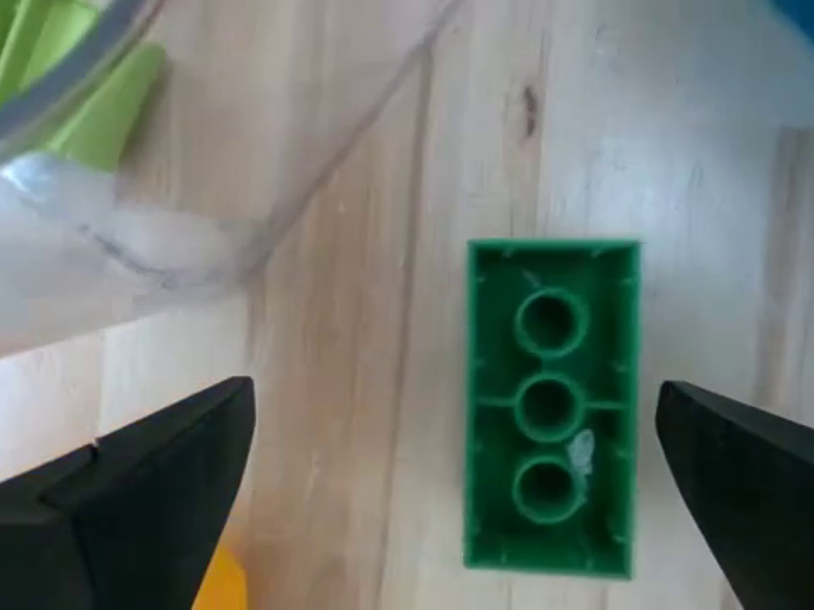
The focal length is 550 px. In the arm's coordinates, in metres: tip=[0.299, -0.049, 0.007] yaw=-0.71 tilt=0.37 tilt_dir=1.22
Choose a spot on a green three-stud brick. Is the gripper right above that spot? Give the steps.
Green three-stud brick: pixel (553, 407)
Spot straight below the gripper: (464, 386)
Error right in the picture: about 0.018 m
Error up in the picture: about -0.001 m
Picture right, in the arm's axes = (cos(yaw), sin(yaw)) = (cos(-0.71), sin(-0.71)) = (0.758, -0.652)
Picture up, in the arm's axes = (-sin(yaw), cos(yaw)) = (0.652, 0.758)
Move = error right * picture right + error up * picture up = 0.018 * (0.758, -0.652) + (-0.001) * (0.652, 0.758) = (0.013, -0.012) m
Target = tip + move = (0.299, -0.049) + (0.013, -0.012) = (0.312, -0.061) m
Length of the move = sqrt(0.013^2 + (-0.012)^2) = 0.018 m
Lined up (within 0.02 m)? 0.018 < 0.02, so yes
